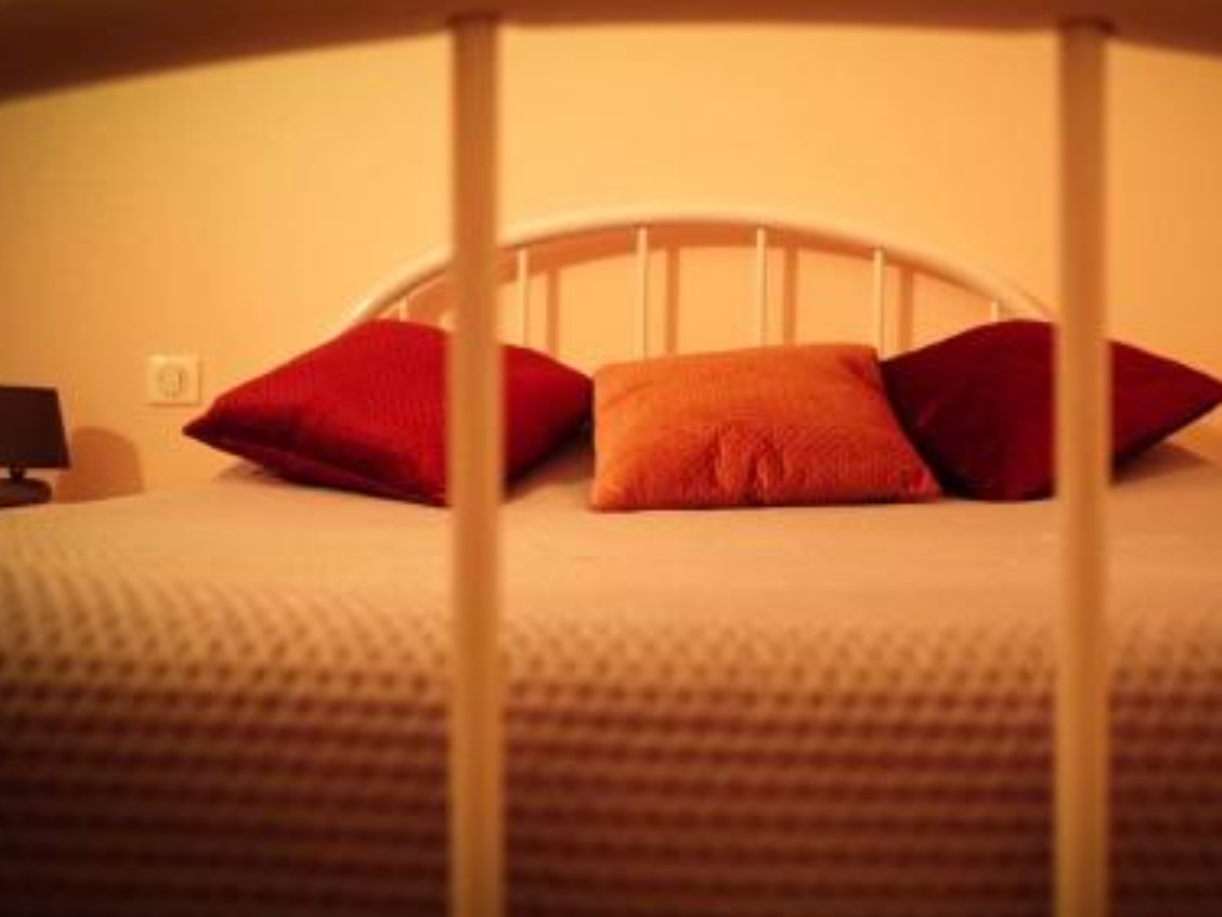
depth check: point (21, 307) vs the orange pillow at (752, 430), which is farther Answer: point (21, 307)
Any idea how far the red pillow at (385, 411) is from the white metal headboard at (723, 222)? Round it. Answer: approximately 69 centimeters
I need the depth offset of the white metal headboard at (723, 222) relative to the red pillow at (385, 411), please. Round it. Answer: approximately 46 centimeters
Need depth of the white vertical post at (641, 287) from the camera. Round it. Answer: approximately 185 centimeters
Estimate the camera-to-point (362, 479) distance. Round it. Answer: approximately 135 centimeters
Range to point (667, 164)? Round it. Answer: approximately 191 centimeters
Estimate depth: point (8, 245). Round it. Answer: approximately 195 centimeters
